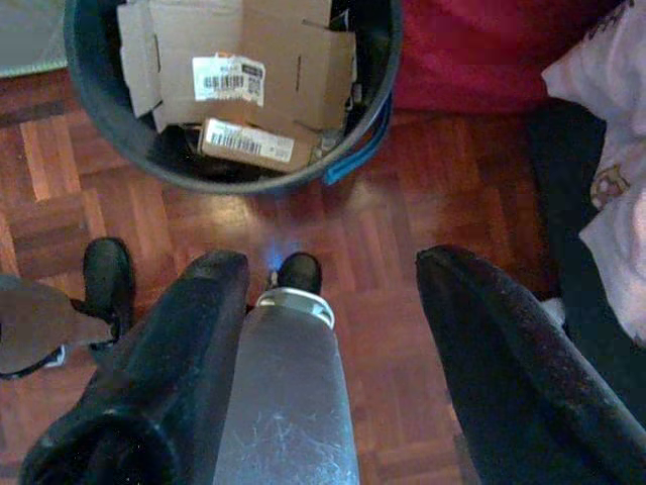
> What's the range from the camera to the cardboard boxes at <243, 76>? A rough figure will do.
About 0.47 m from the camera.
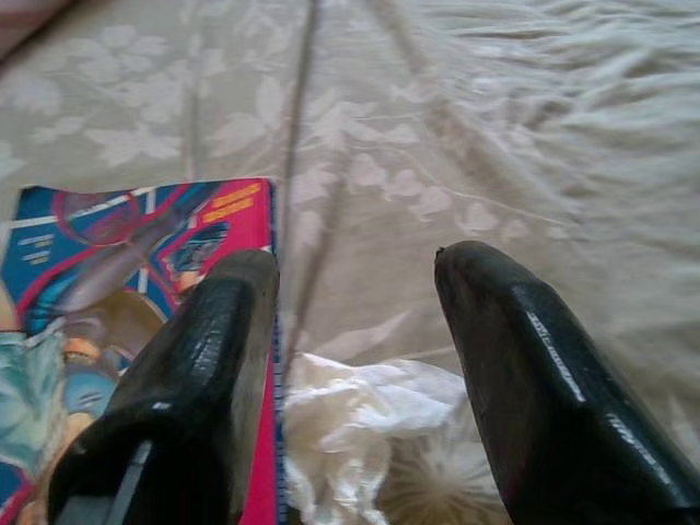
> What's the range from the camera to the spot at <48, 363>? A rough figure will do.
About 0.22 m from the camera.
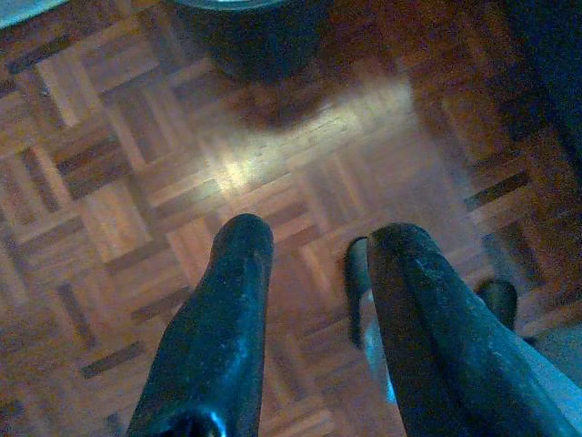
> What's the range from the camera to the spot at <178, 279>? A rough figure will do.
About 0.65 m from the camera.
